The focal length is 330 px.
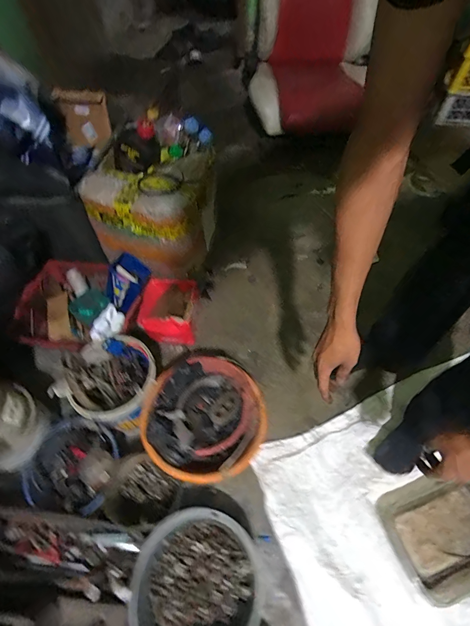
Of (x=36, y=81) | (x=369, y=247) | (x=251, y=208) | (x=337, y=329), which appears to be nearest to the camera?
(x=369, y=247)

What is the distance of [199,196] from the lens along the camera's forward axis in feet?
2.654

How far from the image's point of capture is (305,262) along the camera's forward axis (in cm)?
109.4

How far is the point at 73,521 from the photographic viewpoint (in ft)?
2.110

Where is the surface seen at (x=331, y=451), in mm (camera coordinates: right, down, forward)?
(236, 338, 799)

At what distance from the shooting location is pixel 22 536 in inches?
25.73

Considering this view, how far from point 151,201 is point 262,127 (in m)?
0.909

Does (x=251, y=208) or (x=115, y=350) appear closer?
(x=115, y=350)

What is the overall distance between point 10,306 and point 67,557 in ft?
1.951

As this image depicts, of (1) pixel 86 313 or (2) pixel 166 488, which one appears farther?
(1) pixel 86 313

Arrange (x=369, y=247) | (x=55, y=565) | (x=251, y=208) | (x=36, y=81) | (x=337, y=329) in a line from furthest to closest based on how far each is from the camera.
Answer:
(x=251, y=208) > (x=36, y=81) > (x=55, y=565) > (x=337, y=329) > (x=369, y=247)

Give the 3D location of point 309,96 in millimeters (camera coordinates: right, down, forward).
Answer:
(313, -910, 1372)

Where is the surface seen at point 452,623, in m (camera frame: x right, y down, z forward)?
(0.409, 0.585, 0.617)

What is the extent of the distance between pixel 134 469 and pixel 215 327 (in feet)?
1.373

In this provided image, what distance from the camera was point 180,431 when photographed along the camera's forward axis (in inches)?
23.69

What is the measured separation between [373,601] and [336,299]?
0.619 meters

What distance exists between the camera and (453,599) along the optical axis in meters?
0.611

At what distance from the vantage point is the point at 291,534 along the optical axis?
68.5 centimetres

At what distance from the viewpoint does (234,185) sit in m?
1.334

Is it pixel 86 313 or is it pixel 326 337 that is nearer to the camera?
pixel 326 337

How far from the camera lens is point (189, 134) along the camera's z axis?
31.80 inches

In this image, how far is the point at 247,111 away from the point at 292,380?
1.174 meters

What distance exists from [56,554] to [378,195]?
2.751 feet
